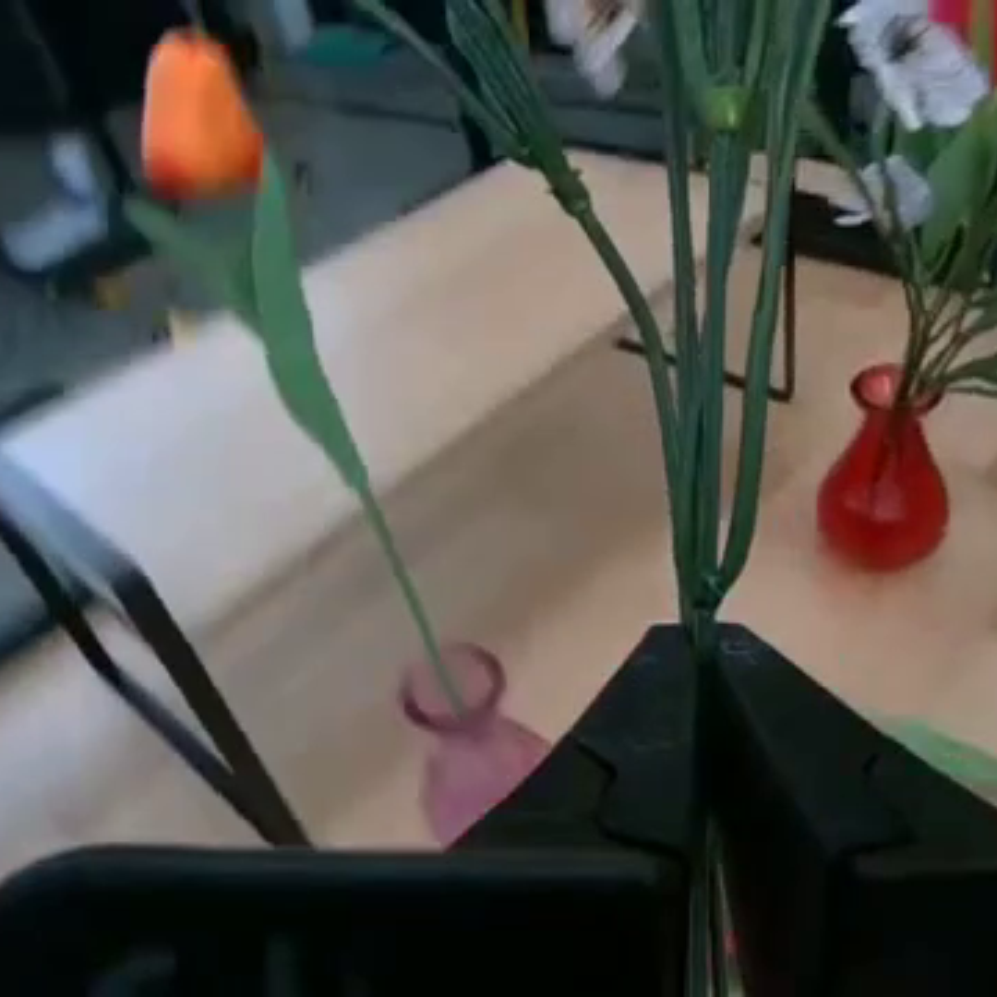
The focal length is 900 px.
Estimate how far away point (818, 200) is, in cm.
77.3
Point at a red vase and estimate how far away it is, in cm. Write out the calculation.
Pixel: (884, 494)
Opposite edges: (883, 366), (883, 569)
Apparent size = 569 − 366 = 203 px
True size ≈ 10.7 cm
Distance from the camera = focal length × true size ÷ apparent size = 900 × 10.7 ÷ 203 = 47.4 cm
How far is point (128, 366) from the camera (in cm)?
44.9
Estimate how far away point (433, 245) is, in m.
0.508
